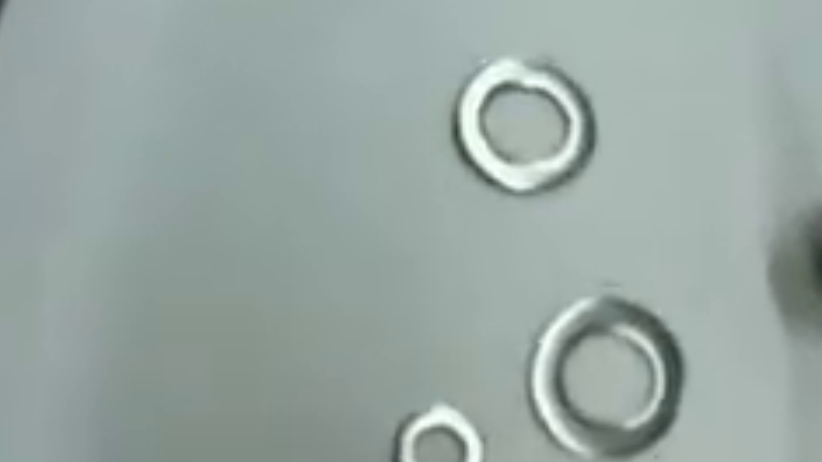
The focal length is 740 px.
the small washer seen at column 540, row 82 width (real) ... 34mm
the small washer seen at column 540, row 82 range from camera ... 183mm
